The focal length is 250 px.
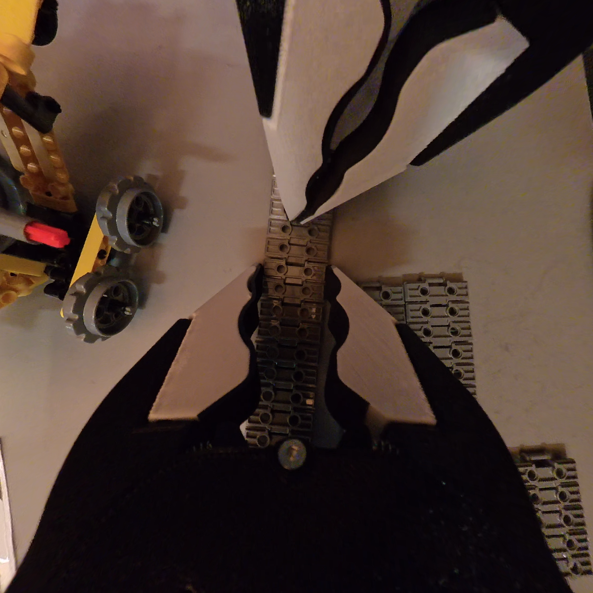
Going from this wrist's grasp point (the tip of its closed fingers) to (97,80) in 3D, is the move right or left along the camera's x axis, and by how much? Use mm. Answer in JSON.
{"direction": "left", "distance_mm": 128}

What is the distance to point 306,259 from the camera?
14.8 cm

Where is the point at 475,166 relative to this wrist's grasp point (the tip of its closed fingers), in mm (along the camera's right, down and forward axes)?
(117, -71, 10)

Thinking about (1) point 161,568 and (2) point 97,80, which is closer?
(1) point 161,568

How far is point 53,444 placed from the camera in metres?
0.14

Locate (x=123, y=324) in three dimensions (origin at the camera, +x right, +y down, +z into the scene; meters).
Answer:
(-0.094, 0.015, 0.135)

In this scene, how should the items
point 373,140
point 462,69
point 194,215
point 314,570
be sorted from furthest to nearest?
point 194,215, point 373,140, point 462,69, point 314,570

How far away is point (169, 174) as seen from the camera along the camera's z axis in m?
0.16

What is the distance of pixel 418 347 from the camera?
0.273ft

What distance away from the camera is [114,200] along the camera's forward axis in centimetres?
11.5

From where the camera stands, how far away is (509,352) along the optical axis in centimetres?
15.2

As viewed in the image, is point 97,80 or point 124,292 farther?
point 97,80

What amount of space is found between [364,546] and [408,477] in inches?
0.57

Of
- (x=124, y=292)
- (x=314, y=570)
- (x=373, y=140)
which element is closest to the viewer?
(x=314, y=570)

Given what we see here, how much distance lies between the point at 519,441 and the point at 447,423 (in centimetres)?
13.9

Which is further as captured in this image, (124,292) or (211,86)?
(211,86)

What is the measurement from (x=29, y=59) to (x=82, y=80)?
3.94 inches

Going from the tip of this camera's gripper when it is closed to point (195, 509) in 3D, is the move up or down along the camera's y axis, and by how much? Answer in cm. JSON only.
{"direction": "down", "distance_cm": 5.2}

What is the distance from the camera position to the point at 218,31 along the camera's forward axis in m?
0.17

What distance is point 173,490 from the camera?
47mm

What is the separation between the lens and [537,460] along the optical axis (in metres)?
0.14

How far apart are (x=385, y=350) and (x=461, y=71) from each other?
8.3 centimetres

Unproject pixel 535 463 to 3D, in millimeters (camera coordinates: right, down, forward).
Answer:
(136, 96, 142)

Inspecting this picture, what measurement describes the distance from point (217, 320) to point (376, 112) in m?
0.10

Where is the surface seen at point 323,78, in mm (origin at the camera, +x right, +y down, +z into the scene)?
(8, -62, 71)

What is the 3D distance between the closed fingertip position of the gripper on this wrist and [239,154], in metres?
0.09

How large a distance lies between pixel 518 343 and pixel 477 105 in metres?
0.14
